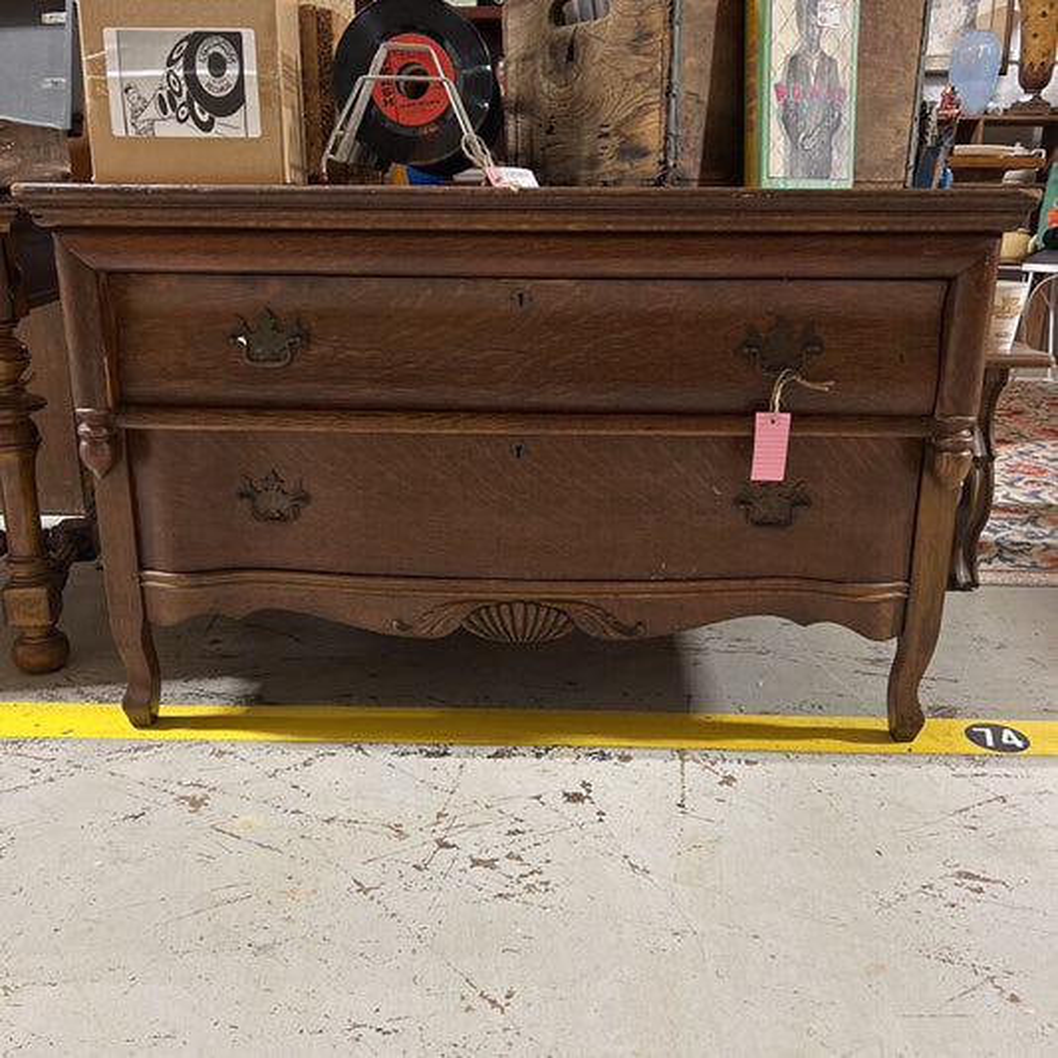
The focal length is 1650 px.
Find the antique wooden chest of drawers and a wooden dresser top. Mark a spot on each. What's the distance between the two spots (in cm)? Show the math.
Antique wooden chest of drawers: at (529, 407), depth ≈ 172.8 cm
Wooden dresser top: at (546, 207), depth ≈ 164.1 cm
Difference across the image ≈ 19.4 cm
Depth difference = 172.8 - 164.1 = 8.7 cm
Distance = √(difference across the image² + depth difference²) = √(19.4² + 8.7²) = 21.3 cm
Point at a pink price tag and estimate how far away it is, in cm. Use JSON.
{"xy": [771, 445], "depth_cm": 171.3}
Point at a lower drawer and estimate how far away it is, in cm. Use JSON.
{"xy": [521, 503], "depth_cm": 177.6}
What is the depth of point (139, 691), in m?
1.88
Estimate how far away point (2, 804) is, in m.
1.74
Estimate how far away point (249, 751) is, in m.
1.85
